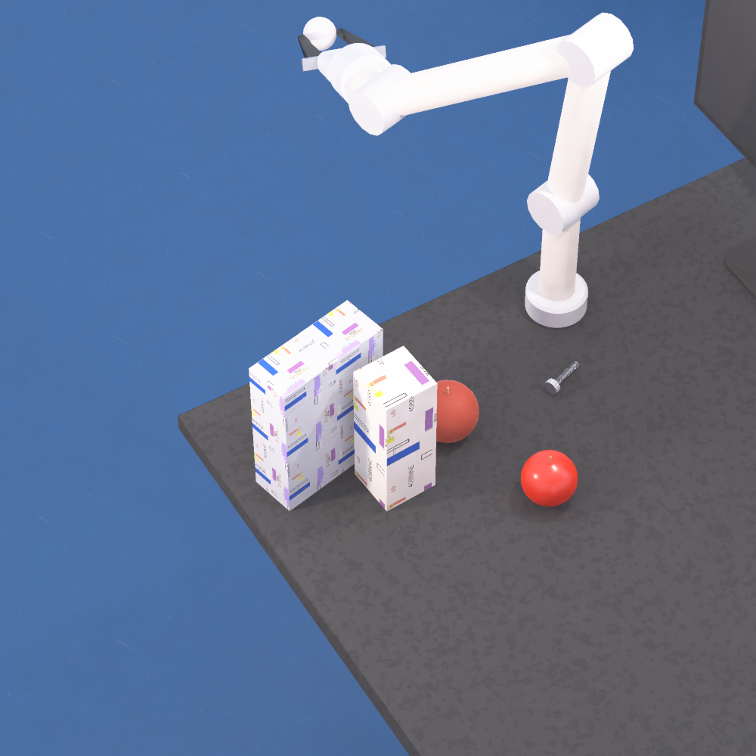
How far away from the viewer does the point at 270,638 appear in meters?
4.199

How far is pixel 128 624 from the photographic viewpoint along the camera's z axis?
165.98 inches

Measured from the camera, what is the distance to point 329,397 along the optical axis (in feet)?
10.315

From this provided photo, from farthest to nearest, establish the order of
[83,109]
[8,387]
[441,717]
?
1. [83,109]
2. [8,387]
3. [441,717]

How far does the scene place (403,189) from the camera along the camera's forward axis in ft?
15.777

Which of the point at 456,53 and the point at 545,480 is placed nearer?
the point at 545,480

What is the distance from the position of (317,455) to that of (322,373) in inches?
5.64

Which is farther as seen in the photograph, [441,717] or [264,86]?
[264,86]

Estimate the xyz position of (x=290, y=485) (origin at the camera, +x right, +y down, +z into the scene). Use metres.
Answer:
(-0.103, 0.127, 3.202)

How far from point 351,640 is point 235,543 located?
1.213 metres

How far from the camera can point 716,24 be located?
11.204ft

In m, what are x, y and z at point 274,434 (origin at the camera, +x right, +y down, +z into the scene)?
(-0.121, 0.065, 3.149)

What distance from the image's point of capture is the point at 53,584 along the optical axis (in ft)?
13.996

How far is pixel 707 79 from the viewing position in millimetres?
3493

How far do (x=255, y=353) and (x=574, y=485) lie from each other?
1.432 m

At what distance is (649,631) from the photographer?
3.125m

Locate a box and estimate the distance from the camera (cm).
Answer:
(395,428), 312.5 cm

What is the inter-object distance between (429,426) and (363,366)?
0.340 feet
